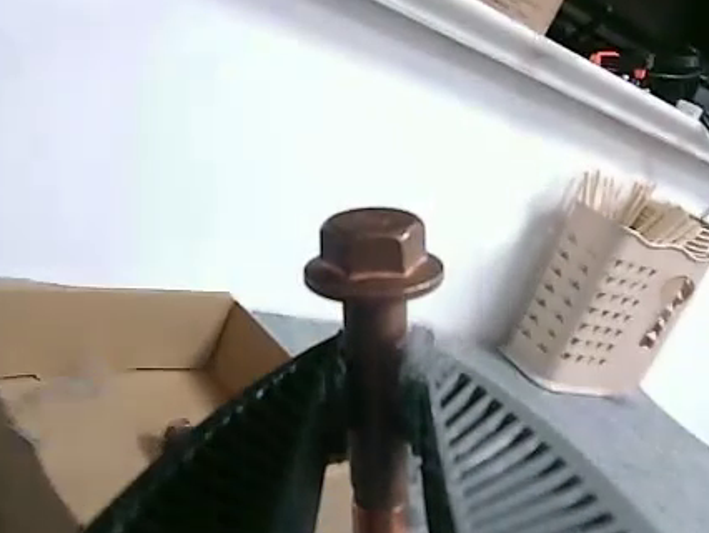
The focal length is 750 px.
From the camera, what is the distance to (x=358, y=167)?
1.806 feet

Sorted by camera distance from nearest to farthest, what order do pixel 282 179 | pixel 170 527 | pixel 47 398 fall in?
pixel 170 527
pixel 47 398
pixel 282 179

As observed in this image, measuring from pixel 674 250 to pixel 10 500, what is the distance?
0.571 meters

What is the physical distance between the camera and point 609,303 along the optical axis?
655 millimetres

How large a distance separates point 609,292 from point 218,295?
36.8 centimetres

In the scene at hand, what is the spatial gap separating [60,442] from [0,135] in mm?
186

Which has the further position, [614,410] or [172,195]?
[614,410]

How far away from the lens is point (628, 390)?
0.731 meters

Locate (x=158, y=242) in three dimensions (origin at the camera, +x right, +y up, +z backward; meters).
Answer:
(-0.129, 0.016, -0.507)

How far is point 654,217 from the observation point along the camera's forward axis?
0.676 m

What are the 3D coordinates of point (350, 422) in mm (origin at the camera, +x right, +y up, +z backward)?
(-1, -25, -122)

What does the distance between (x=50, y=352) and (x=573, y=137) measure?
449 millimetres

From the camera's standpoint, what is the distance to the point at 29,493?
0.270m

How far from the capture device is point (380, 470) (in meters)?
0.122

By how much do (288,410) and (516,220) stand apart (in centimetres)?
56.5

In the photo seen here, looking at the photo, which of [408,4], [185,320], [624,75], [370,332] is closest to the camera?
[370,332]

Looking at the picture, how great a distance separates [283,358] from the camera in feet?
1.368

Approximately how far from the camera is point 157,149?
1.567 ft

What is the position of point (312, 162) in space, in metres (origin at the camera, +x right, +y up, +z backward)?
(-0.030, 0.074, -0.532)

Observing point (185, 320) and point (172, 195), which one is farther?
point (172, 195)

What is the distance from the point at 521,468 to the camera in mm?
96

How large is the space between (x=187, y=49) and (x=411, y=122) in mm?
175

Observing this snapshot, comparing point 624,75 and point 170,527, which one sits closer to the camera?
point 170,527
